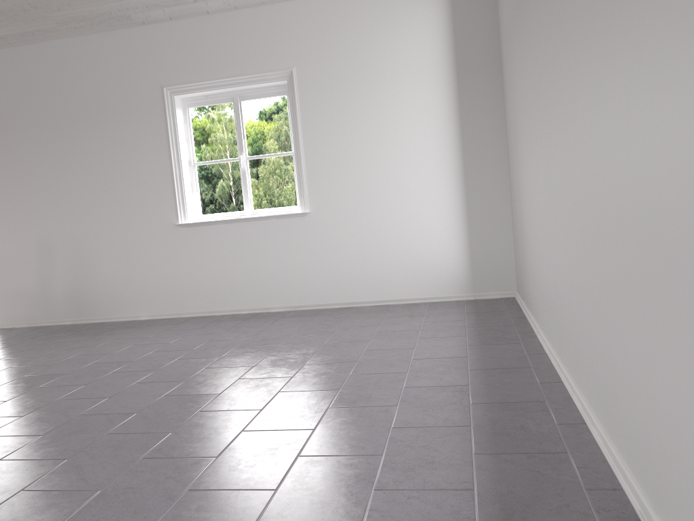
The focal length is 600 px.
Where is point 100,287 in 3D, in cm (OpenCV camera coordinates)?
(-233, 25, 568)

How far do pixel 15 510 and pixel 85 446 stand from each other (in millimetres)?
514

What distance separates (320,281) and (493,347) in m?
2.19

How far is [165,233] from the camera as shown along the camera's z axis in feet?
18.1

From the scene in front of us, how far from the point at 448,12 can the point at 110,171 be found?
10.8 feet

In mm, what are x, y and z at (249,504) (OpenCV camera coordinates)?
(-294, 730, 1802)

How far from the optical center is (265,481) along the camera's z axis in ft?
6.39

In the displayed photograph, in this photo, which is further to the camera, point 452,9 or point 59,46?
point 59,46

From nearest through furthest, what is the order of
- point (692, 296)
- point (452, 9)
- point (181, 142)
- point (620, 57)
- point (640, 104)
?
point (692, 296) → point (640, 104) → point (620, 57) → point (452, 9) → point (181, 142)

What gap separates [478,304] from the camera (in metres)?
4.80

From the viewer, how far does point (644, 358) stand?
1450 mm

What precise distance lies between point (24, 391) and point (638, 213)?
3305 millimetres

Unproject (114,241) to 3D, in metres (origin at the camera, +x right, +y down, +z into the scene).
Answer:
(-2.17, -0.17, 5.61)

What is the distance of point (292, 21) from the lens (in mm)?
5100

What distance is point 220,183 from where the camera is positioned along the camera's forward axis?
18.3 feet

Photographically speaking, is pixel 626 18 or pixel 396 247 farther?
pixel 396 247

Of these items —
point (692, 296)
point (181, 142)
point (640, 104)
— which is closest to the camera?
point (692, 296)

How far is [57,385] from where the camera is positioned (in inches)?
136

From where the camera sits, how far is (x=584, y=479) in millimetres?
1764

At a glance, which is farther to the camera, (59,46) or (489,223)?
(59,46)

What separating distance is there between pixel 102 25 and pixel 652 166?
5309 millimetres

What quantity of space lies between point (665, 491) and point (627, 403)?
31 cm

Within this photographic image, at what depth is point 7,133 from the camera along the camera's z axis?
224 inches
